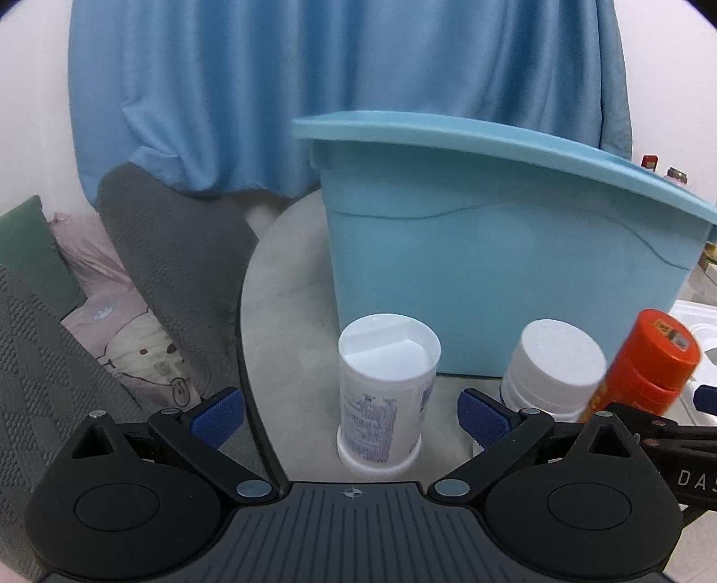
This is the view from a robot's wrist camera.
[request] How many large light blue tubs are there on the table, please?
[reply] Just one.
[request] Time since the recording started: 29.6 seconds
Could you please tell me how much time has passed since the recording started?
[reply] 29.6 seconds have passed since the recording started.
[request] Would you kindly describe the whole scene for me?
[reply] A gripper reaches toward a pale tabletop holding a large light blue plastic tub, with white and orange-red containers in front of it. Behind the table hangs a blue curtain, and on the left there are grey quilted fabric and cushions.
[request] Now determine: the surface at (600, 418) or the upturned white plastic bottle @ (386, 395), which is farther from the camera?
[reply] the upturned white plastic bottle @ (386, 395)
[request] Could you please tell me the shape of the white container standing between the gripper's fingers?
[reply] It is roughly cylindrical.
